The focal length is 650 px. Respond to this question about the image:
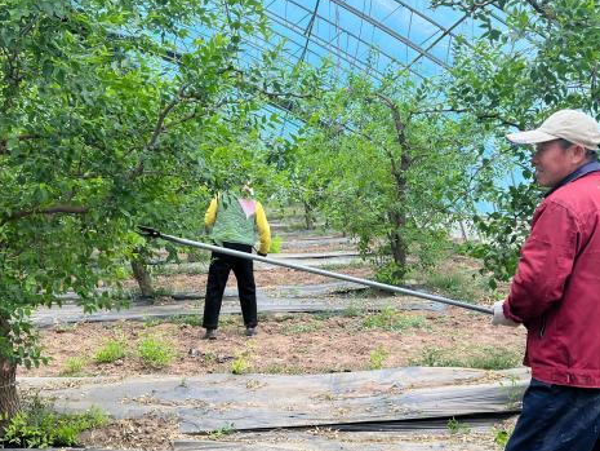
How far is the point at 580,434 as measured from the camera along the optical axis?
236 centimetres

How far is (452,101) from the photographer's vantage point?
4336 millimetres

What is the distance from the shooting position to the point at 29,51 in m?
2.56

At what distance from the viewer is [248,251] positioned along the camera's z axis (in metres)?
6.39

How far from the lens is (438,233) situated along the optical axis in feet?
28.1

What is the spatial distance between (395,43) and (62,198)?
13.1 m

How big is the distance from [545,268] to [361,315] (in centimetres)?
475

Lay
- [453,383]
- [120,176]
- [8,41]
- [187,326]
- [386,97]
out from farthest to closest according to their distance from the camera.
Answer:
[386,97] → [187,326] → [453,383] → [120,176] → [8,41]

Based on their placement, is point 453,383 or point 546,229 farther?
point 453,383

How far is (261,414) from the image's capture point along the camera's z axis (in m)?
4.05

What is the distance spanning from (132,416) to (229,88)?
213cm

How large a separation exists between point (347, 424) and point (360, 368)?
1143mm

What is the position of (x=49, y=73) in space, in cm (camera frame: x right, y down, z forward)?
(-94, -57, 247)

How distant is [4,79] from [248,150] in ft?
4.13

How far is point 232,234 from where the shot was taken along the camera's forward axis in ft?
19.9

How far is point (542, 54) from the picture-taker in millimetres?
3633

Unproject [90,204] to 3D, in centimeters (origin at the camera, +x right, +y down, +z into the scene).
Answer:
(-96, -9, 301)

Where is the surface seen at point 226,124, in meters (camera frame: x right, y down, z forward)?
(-0.37, -0.50, 3.26)

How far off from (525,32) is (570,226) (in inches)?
76.9

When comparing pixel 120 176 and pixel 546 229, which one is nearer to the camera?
pixel 546 229

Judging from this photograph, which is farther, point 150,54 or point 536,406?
point 150,54

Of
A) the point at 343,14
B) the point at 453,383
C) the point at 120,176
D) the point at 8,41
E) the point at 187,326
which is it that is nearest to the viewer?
the point at 8,41

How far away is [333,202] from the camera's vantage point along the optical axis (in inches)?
353
